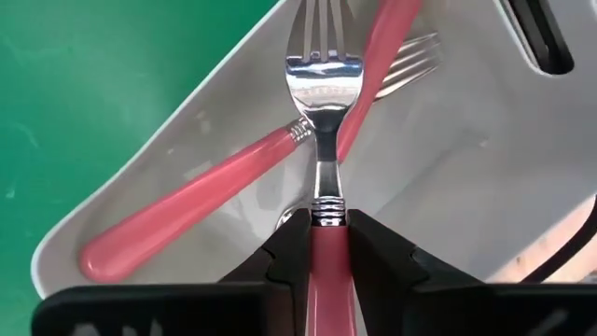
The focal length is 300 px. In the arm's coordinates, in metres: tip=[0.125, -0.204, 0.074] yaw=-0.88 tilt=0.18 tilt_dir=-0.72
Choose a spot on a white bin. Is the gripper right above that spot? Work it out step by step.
White bin: at (485, 187)
Spot straight below the gripper: (329, 224)
Error right in the image ~ 0.116 m
Error up in the image ~ -0.017 m (measured in the arm's xy plane; from this camera angle, the point appears above the landing spot)
Image right, in the arm's axes = (cos(yaw), sin(yaw)) = (cos(-0.88), sin(-0.88)) = (0.637, -0.771)
Image up, in the arm's axes = (-sin(yaw), cos(yaw)) = (0.771, 0.637)
Move = error right * image right + error up * image up = 0.116 * (0.637, -0.771) + (-0.017) * (0.771, 0.637) = (0.061, -0.100) m
Target = tip + move = (0.125, -0.204) + (0.061, -0.100) = (0.186, -0.304) m
Length of the move = sqrt(0.061**2 + (-0.100)**2) = 0.117 m
Lined up (within 0.02 m)? 0.117 >= 0.02, so no
